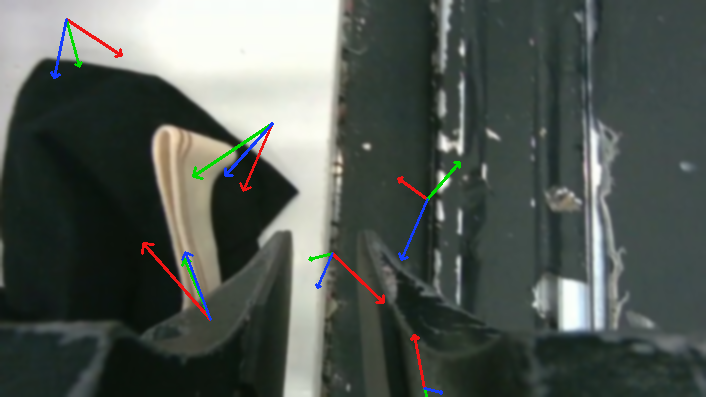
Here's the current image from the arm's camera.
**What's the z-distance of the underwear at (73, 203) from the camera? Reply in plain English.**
From the viewpoint of this photo, the underwear at (73, 203) is 17.5 centimeters away.

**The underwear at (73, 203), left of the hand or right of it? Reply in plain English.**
The underwear at (73, 203) lies to the gripper's left.

